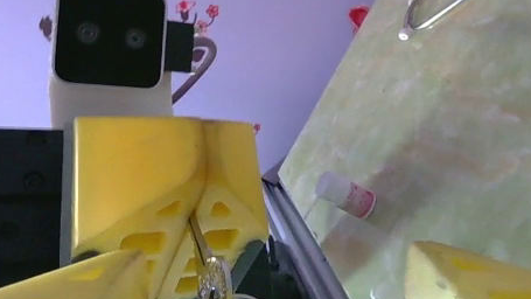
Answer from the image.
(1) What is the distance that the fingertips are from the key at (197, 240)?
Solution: 0.028 metres
